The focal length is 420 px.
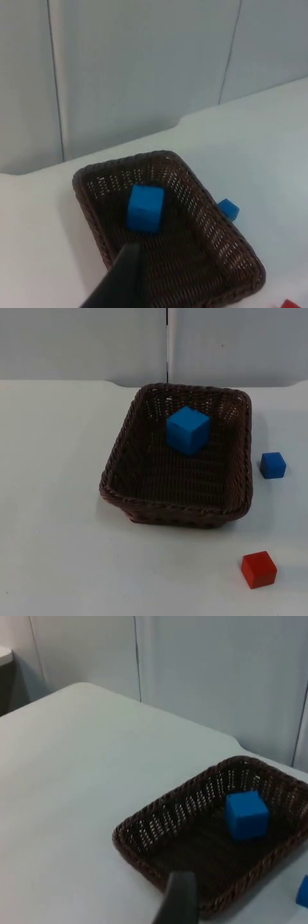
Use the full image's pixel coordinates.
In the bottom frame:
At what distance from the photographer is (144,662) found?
3.149 ft

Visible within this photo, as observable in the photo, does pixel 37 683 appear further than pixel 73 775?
Yes

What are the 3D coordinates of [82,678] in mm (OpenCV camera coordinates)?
(-191, -244, 1147)

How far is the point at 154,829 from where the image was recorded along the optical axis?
24.60 inches

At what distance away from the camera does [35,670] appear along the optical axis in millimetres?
1281

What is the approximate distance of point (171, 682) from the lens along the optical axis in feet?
3.072

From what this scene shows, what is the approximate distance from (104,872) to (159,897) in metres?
0.090

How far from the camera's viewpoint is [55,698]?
1067 mm

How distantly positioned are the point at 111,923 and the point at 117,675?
65.8cm

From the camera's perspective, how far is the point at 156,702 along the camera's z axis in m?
1.001

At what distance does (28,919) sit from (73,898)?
2.45 inches

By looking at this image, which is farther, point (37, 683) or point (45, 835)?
point (37, 683)

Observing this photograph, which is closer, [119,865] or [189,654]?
[119,865]

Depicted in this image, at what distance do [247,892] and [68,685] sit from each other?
864mm

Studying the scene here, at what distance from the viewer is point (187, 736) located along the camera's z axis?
90.8 centimetres

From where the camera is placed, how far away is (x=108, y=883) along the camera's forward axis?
1.955ft

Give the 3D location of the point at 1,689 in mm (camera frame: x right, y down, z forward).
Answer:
(-486, -258, 1382)
